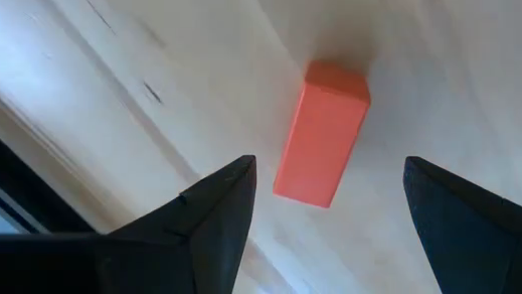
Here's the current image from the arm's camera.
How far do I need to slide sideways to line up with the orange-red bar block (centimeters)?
left by 0.3
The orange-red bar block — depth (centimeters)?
14.2
